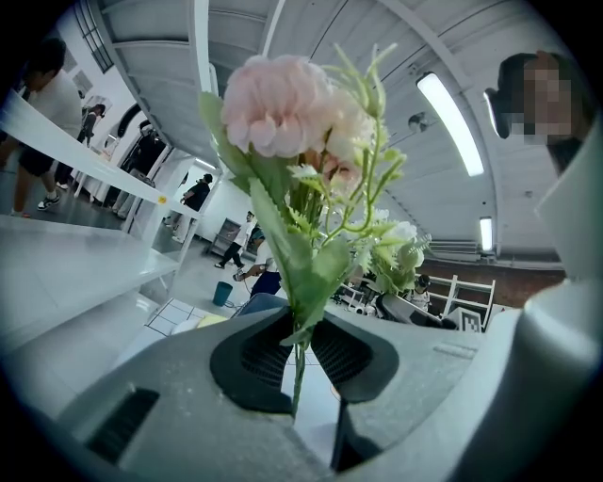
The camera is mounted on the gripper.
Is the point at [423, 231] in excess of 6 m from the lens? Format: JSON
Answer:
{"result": false}
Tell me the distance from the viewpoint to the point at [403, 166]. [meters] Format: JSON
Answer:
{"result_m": 1.83}
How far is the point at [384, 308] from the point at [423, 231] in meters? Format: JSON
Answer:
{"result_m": 4.33}
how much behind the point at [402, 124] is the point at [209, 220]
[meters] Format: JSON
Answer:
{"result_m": 2.99}
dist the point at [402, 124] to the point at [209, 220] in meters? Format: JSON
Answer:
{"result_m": 5.30}
